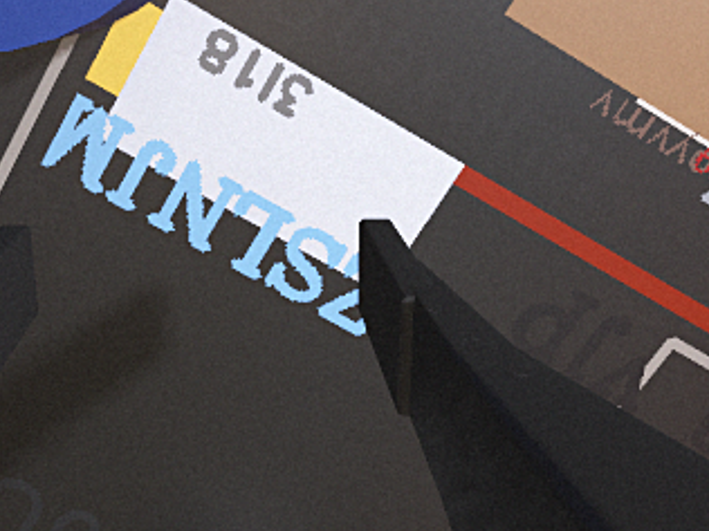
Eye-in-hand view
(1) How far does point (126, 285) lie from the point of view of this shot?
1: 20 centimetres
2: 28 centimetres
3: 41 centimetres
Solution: 1
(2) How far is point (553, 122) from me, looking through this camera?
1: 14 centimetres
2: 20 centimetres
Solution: 2
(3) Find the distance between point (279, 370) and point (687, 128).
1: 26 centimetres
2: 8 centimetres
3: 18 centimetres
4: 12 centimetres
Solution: 4
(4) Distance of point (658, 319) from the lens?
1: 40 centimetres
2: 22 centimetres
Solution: 2
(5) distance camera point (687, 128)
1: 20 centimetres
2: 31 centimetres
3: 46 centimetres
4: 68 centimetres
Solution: 1
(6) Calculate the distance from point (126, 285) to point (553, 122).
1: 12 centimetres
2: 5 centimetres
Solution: 1
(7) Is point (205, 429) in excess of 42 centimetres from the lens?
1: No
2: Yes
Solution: 1
